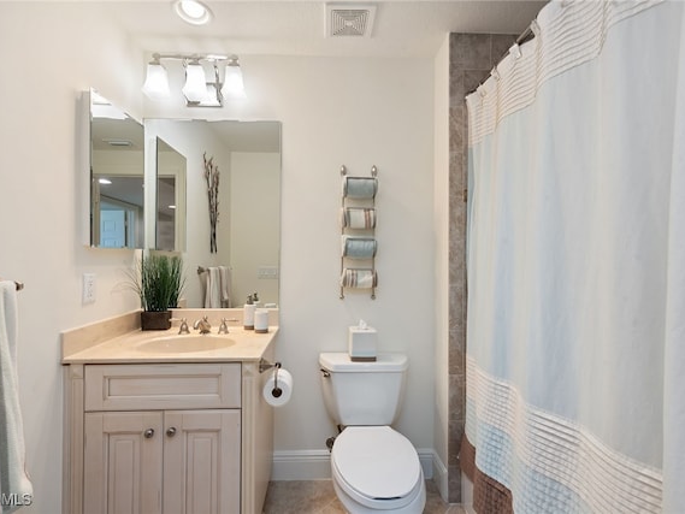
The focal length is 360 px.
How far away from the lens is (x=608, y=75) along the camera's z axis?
0.87 metres

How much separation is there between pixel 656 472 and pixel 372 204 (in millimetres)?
1534

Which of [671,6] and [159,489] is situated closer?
[671,6]

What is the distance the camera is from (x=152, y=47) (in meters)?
1.92

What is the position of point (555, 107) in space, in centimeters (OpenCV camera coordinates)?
(61, -43, 105)

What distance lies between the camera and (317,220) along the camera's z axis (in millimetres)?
2018

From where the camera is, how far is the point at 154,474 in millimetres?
1333

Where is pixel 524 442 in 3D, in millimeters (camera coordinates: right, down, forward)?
(547, 559, 1102)

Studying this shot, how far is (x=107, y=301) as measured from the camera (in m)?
1.62

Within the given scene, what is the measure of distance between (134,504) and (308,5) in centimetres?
217

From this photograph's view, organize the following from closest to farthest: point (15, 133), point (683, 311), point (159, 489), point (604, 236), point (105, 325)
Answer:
point (683, 311), point (604, 236), point (15, 133), point (159, 489), point (105, 325)

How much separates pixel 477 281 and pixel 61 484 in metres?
1.78

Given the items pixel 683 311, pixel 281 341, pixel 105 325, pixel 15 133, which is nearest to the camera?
pixel 683 311

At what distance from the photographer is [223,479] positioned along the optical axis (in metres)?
1.35

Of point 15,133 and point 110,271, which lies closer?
point 15,133

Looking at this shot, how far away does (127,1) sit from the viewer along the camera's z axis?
159cm

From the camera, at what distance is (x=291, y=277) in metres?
2.01

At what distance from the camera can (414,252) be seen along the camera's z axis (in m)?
2.04

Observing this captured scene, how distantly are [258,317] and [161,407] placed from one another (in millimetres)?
627

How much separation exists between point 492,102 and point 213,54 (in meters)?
1.46

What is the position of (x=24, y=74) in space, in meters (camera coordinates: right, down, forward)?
(-1.02, -0.59, 1.13)

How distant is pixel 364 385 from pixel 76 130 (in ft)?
5.51
